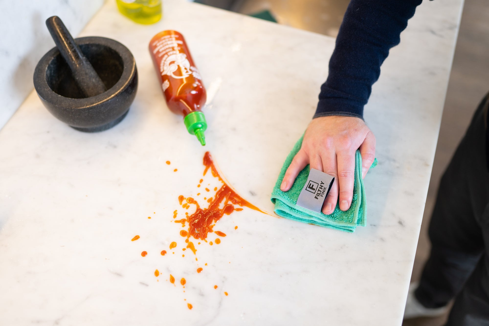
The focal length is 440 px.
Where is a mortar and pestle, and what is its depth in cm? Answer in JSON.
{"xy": [85, 79], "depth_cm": 67.4}
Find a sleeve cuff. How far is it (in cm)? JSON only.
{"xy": [338, 108], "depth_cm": 68.8}
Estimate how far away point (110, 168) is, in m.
0.681
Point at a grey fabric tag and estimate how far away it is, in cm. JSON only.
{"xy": [315, 190], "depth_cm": 63.4}
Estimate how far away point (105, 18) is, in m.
0.867
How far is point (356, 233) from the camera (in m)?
0.631
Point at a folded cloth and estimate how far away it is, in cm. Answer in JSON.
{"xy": [313, 217], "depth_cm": 62.8}
